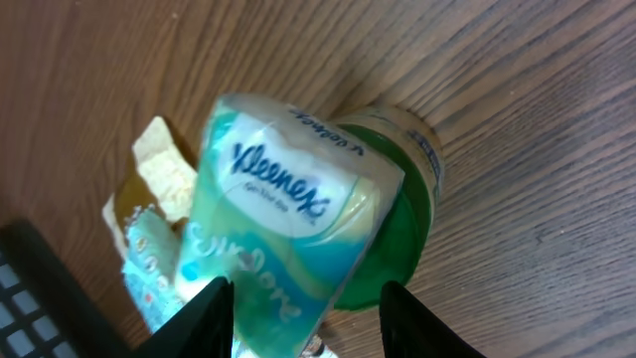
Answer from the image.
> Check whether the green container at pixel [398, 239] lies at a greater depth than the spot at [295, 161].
yes
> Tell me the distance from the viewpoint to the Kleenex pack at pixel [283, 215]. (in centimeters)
8 centimeters
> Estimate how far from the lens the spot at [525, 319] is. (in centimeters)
18 centimeters
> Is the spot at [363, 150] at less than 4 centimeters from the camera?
no
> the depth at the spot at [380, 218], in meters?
0.08 meters
